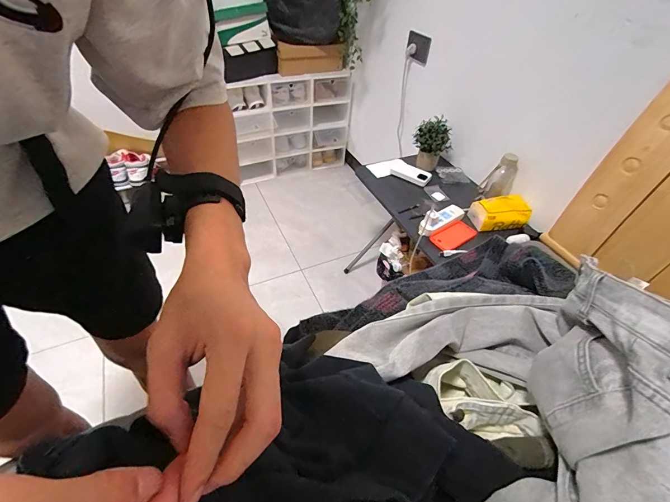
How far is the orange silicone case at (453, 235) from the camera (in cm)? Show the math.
Endpoints: (435, 246), (469, 226)
True size ≈ 12.1 cm
Apparent size = √((469 − 435)² + (246 − 226)²) = 39 px
Focal length ≈ 330 px
Depth = focal length × true size / apparent size = 330 × 12.1 / 39 = 102.4 cm
